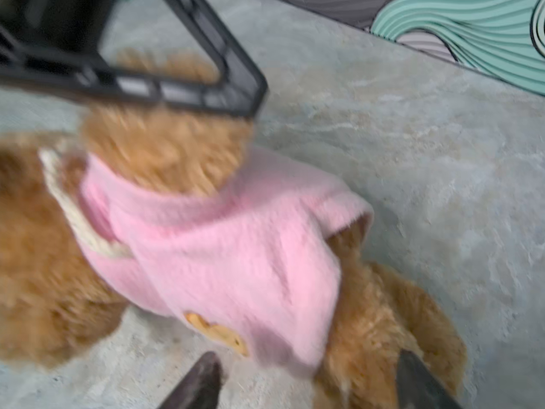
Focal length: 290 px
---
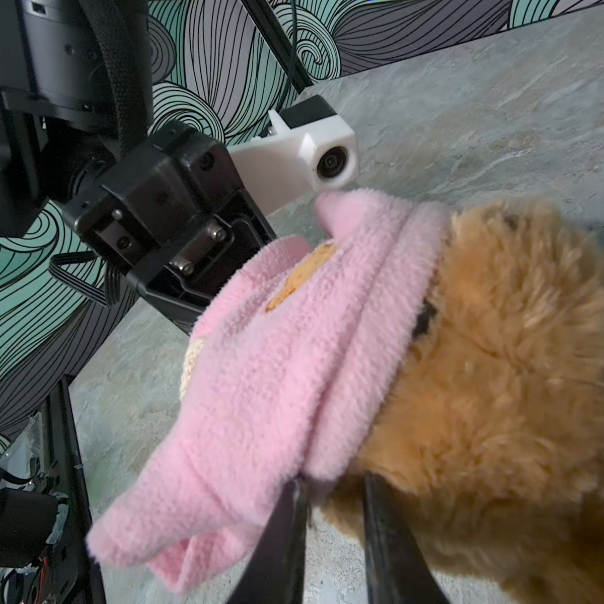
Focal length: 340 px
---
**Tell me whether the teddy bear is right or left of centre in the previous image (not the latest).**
left

